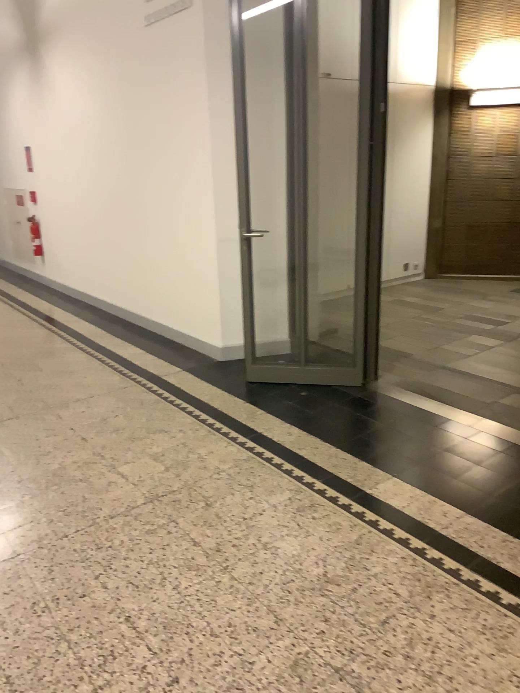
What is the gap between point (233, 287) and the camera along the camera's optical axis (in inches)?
173

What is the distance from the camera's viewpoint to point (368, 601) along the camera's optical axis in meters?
2.02

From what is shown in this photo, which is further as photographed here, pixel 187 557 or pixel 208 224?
pixel 208 224

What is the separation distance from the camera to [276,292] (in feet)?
14.6

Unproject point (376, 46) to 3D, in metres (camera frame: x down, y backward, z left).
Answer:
(-1.71, -3.37, -0.69)

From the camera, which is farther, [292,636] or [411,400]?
[411,400]

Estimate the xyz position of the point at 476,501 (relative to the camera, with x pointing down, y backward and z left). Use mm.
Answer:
(723, -2580, -972)

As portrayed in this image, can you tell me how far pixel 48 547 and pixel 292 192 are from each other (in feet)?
8.31

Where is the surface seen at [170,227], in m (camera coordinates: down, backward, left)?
(-0.91, -4.74, 0.72)

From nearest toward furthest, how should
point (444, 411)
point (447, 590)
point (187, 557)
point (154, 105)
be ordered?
1. point (447, 590)
2. point (187, 557)
3. point (444, 411)
4. point (154, 105)

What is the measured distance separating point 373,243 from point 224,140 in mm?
1283

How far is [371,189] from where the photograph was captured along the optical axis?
3570mm

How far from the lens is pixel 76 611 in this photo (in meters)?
2.02

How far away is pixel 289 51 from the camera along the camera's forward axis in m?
4.00

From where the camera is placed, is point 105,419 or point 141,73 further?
point 141,73

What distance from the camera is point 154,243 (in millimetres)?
4992

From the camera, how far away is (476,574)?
7.01ft

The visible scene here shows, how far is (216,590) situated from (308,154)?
2554mm

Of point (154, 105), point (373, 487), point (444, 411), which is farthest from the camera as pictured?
point (154, 105)

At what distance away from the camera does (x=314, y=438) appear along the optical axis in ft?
10.6

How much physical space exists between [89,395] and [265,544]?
2.02 meters

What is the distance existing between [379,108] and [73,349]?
3080 mm

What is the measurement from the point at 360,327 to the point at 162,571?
218 cm
